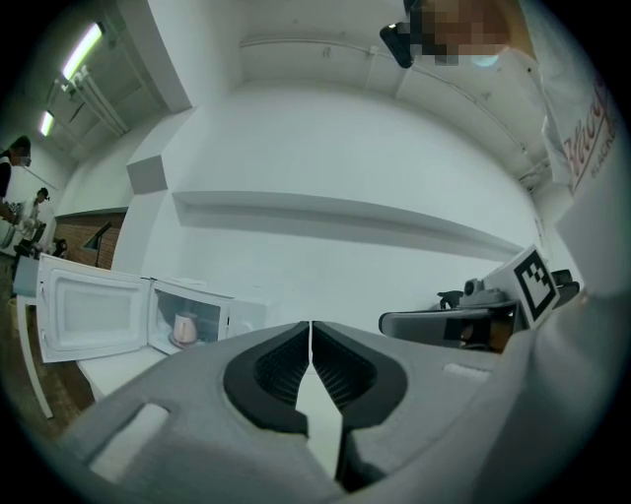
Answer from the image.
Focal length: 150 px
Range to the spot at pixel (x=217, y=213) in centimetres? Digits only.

79.8

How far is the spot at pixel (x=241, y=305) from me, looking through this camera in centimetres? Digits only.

33.9

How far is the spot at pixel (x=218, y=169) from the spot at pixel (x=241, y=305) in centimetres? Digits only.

76.0

